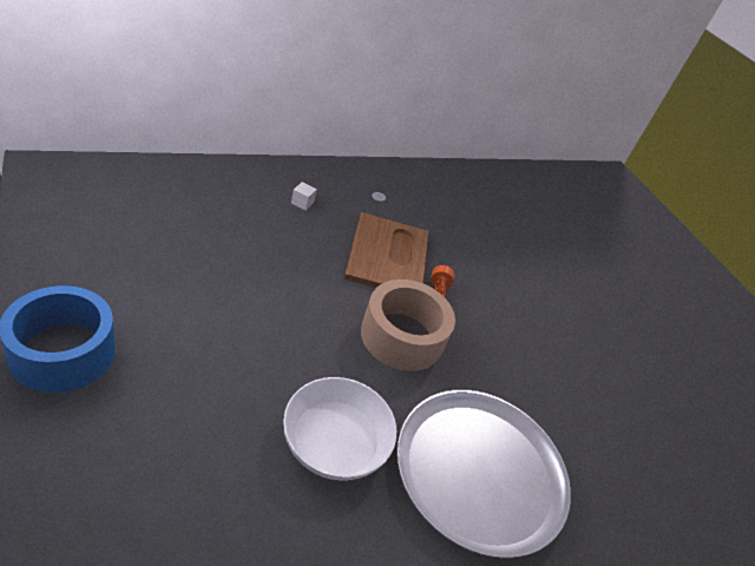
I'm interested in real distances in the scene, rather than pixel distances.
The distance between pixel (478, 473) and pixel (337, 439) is 150 millimetres.
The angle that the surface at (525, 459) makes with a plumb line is 90°.
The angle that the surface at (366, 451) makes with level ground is 0°.
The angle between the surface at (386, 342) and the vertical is 0°.
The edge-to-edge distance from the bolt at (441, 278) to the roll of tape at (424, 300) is 13 millimetres.
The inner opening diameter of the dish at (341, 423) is 110 millimetres.
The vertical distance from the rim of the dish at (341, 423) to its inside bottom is 24 millimetres.
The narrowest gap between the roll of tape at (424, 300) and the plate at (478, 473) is 45 millimetres.
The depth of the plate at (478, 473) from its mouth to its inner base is 12 millimetres.
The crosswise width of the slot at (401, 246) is 31 millimetres.
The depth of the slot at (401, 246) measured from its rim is 7 millimetres.
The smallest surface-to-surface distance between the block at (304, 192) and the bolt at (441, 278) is 206 millimetres.
